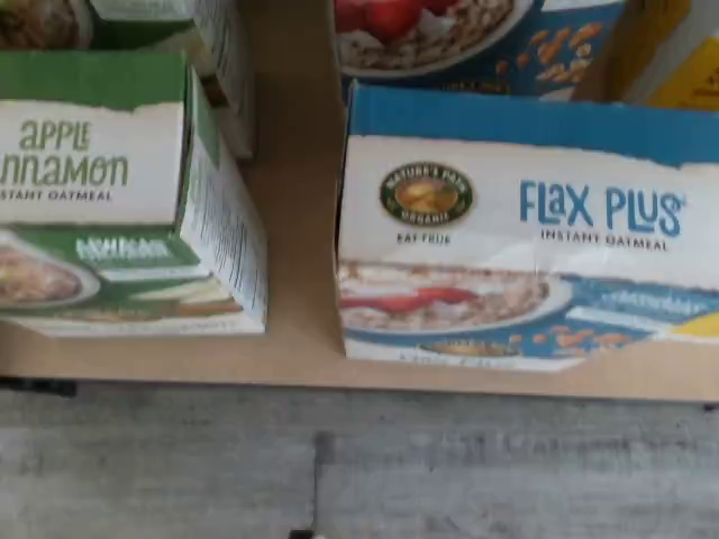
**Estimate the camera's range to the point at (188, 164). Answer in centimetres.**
22 cm.

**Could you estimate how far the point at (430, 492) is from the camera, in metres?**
0.47 m.

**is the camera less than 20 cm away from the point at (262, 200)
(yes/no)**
No.

